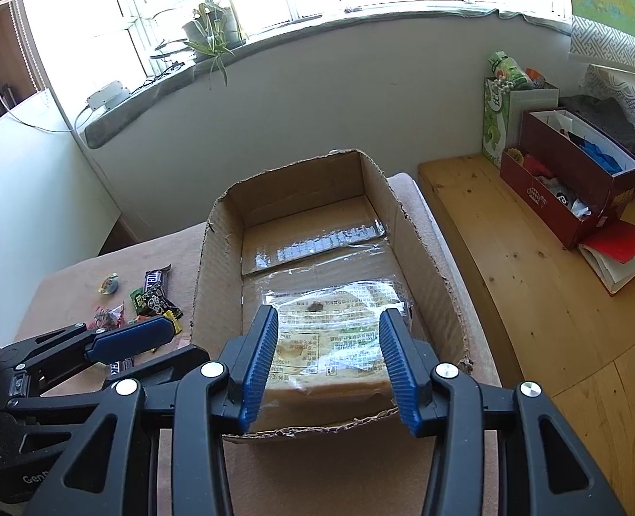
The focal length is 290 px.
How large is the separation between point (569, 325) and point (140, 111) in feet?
3.537

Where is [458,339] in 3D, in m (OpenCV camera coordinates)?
(0.081, 0.048, 0.152)

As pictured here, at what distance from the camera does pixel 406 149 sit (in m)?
0.747

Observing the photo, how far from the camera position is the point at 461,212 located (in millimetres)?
626

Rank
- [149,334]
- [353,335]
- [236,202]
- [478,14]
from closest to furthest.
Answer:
[149,334] < [353,335] < [236,202] < [478,14]

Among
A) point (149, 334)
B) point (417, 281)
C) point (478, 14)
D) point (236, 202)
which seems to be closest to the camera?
point (149, 334)

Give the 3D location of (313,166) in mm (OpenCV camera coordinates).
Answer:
(-4, -101, 315)

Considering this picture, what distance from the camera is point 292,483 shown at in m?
0.163

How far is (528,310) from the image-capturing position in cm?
42.8

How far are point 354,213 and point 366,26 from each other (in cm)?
50.7

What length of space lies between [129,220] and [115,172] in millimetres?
188

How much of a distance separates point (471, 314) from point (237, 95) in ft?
2.195

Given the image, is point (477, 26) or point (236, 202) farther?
point (477, 26)

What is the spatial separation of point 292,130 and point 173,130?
32.1cm

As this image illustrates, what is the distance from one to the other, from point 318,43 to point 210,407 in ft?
2.298

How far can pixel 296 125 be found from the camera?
683 mm

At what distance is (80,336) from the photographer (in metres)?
0.130

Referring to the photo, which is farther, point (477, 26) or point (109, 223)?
point (109, 223)

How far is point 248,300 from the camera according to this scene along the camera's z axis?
280 millimetres

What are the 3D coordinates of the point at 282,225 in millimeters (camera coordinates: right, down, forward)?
(-40, -38, 340)

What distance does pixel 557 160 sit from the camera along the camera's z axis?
0.471 meters

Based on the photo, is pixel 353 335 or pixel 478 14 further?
pixel 478 14

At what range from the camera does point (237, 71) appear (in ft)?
1.858
